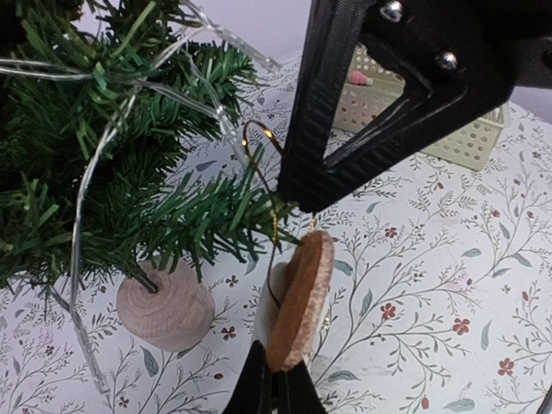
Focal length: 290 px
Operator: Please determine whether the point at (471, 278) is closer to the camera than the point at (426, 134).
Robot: nope
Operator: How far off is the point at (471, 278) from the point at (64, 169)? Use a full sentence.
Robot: The point at (64, 169) and the point at (471, 278) sit about 33.1 cm from each other.
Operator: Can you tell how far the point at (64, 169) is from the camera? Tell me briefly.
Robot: The point at (64, 169) sits 10.2 cm from the camera.
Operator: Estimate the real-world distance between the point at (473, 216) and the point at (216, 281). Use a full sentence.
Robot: In the real scene, the point at (473, 216) and the point at (216, 281) are separated by 29.7 cm, point to point.
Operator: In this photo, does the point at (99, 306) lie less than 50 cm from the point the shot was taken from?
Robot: yep
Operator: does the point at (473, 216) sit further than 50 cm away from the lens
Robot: nope
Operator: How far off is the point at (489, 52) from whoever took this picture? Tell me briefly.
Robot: The point at (489, 52) is at a depth of 6.0 cm.
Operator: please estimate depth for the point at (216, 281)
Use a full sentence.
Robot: Judging by eye, the point at (216, 281) is 28.8 cm from the camera.
